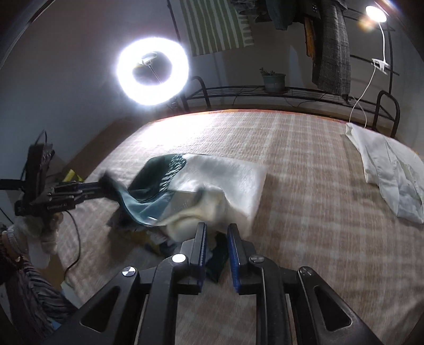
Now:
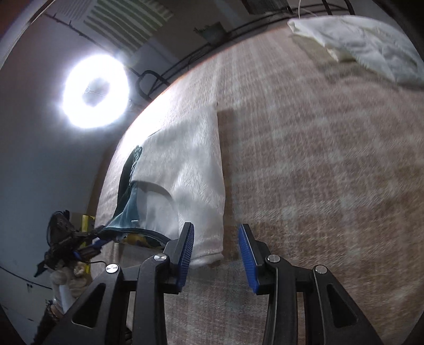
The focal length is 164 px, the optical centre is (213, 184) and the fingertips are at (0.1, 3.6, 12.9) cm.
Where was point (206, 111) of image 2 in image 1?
[259, 168]
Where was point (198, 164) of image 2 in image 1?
[237, 209]
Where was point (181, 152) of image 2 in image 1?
[224, 189]
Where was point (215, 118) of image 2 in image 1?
[264, 179]
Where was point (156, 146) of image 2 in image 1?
[200, 169]
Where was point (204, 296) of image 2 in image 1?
[205, 301]
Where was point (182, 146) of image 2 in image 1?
[227, 185]
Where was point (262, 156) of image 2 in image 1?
[289, 232]
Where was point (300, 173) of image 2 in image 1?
[309, 256]
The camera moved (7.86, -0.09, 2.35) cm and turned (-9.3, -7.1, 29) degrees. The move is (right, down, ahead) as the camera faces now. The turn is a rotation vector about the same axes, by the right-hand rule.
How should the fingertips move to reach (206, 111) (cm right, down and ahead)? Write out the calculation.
Same point in image 1: (259, 168)
Lens distortion: small
Without the rotation = (259, 168) rotated by (9.3, 7.1, -29) degrees = (262, 113)
Disparity in x = 262 - 206 = 56 px
Pixels from centre = 262 - 213 = 49 px
Depth = (focal length * move right - pixels from centre * move ahead) / disparity = (164 * 7.86 - 49 * 2.35) / 56 = (1289.04 - 115.15) / 56 = 1173.89 / 56 = 21.0 cm
Right of the camera: about -1.0 cm
Down from the camera: about -10.1 cm
Offset = (right, down, depth) - fingertips = (-1.0, -10.1, 21.0) - (0.1, 3.6, 12.9) = (-1.1, -13.7, 8.1) cm
Between the fingers? no
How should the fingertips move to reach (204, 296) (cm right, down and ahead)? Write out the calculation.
Same point in image 1: (205, 301)
Lens distortion: too large to triangulate
Estimated depth: about 12.4 cm
Right of the camera: about -0.8 cm
Down from the camera: about 10.2 cm
Offset = (right, down, depth) - fingertips = (-0.8, 10.2, 12.4) - (0.1, 3.6, 12.9) = (-0.9, 6.6, -0.5) cm
Between the fingers? no
